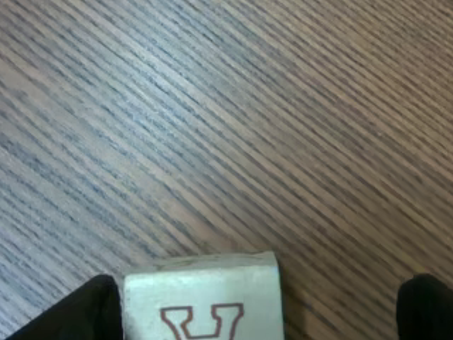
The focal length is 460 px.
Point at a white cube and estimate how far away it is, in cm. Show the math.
Location: (201, 313)
Edge pixels: (125, 330), (282, 321)
Size in the image = √((282 − 125)² + (330 − 321)²) = 157 px
Actual size ≈ 3.1 cm
Distance = focal length × actual size ÷ size in the image = 460 × 3.1 ÷ 157 = 9.1 cm
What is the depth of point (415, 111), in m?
0.124
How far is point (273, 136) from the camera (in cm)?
12.3
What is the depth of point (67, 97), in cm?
12.4
